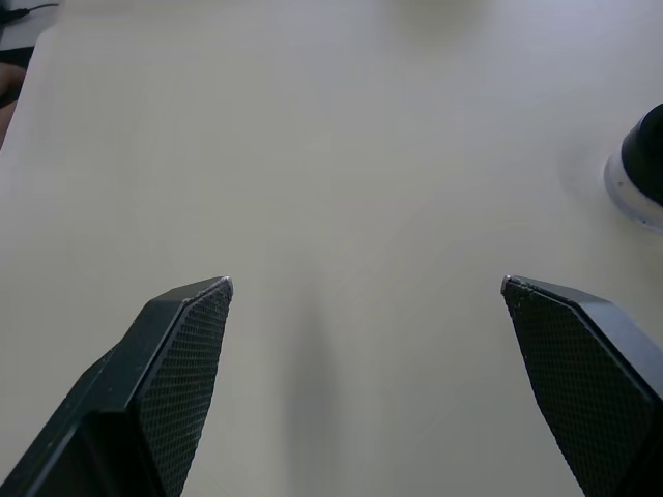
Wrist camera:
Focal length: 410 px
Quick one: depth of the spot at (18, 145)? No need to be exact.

Somewhere near 24 cm.

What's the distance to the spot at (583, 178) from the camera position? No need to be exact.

About 17 cm from the camera.

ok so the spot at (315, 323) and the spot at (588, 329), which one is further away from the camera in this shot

The farther one is the spot at (315, 323).

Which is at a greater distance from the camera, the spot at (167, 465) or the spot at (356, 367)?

That would be the spot at (356, 367).

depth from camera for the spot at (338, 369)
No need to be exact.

The camera is 15 cm from the spot at (338, 369).

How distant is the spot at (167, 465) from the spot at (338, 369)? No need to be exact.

It comes to 9 cm.

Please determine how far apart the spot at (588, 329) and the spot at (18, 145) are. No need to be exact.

Looks like 29 cm.

